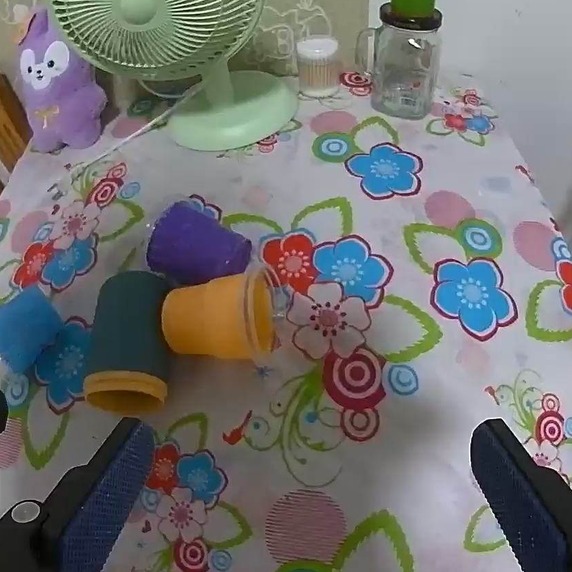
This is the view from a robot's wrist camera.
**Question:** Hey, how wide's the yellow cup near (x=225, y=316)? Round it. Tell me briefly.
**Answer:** 6 cm wide.

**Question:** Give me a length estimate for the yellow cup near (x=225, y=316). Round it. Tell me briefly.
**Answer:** Best guess, 9 cm.

